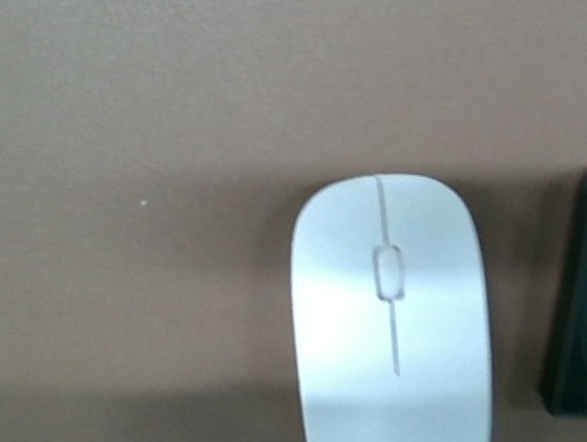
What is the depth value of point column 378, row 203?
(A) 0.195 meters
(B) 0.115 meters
A
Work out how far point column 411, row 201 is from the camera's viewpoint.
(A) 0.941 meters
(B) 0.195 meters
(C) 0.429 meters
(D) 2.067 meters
B
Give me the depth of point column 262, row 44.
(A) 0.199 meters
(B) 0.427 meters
A
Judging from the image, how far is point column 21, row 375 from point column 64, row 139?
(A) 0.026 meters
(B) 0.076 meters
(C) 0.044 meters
B
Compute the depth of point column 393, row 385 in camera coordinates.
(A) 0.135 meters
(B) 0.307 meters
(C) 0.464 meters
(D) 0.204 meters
D
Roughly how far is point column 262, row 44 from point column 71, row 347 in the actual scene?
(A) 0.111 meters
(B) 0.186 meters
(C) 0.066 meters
A
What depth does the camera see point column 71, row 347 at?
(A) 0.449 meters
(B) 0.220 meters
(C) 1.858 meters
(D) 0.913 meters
B
